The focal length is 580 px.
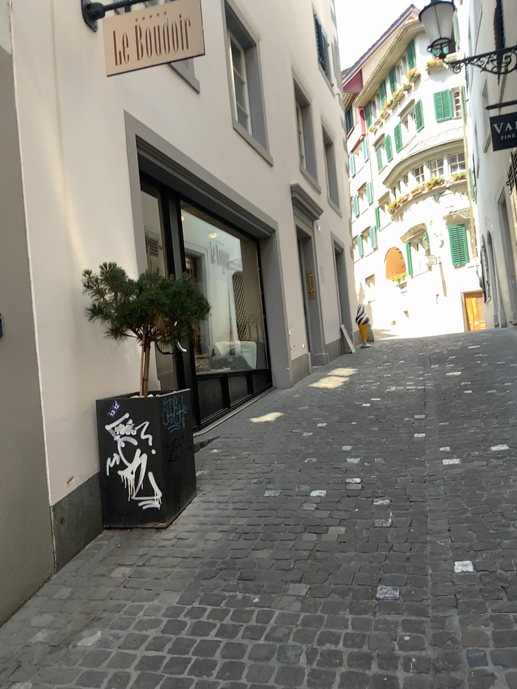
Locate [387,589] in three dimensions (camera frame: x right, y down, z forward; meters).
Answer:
(0.53, 1.02, 2.38)

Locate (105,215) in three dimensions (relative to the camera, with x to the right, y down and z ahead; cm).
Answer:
(-104, -85, 387)

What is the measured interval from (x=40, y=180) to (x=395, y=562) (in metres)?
2.64

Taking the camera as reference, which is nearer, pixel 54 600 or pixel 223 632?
pixel 223 632

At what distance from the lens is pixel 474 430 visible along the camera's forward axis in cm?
443

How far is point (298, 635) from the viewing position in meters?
2.13

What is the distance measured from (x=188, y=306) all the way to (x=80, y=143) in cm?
127

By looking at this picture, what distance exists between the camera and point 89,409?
341cm

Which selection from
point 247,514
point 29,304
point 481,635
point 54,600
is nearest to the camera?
point 481,635

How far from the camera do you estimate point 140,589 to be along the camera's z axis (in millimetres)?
2611

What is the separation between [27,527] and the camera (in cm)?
270

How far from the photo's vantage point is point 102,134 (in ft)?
12.9

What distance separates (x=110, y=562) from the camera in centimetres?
294

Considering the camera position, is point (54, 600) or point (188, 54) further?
point (188, 54)

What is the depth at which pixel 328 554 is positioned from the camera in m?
2.75

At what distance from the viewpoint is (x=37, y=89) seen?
318 centimetres

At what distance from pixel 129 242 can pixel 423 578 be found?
285 centimetres

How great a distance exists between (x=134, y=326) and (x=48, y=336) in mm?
567

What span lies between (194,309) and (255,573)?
62.5 inches

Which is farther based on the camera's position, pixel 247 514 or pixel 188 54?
pixel 188 54

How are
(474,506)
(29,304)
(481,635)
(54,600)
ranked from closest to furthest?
(481,635), (54,600), (29,304), (474,506)

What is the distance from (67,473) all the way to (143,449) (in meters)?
0.43

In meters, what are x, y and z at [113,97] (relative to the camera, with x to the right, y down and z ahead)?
(-1.05, -1.75, 4.11)
